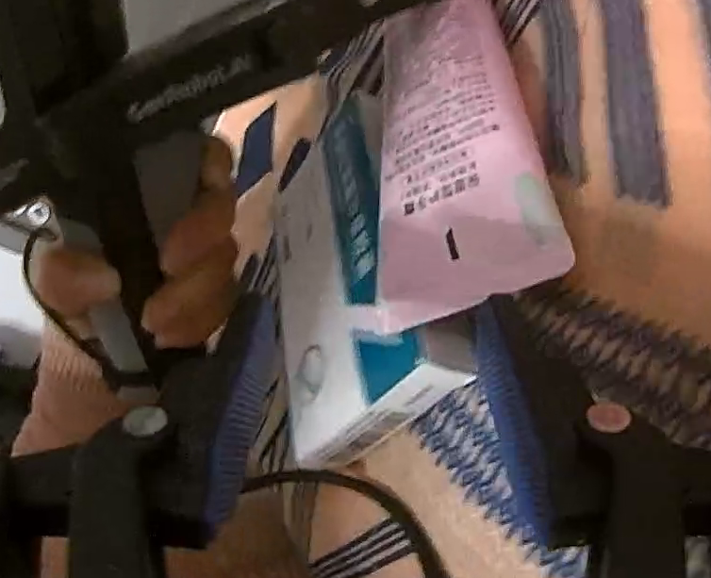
The estimated depth of pixel (351,76) from the camera is 245 millimetres.
From the lens, pixel (388,252) is about 142 millimetres away.
The depth of pixel (51,54) is 134 millimetres.
As for pixel (619,488) and pixel (6,422), the farther away is pixel (6,422).
A string stretched from pixel (644,235) to pixel (560,379) would measure 39 millimetres.
From the viewpoint of this photo, pixel (644,235) is 108 millimetres away.
The estimated depth of pixel (560,379) from the camera is 91 millimetres.
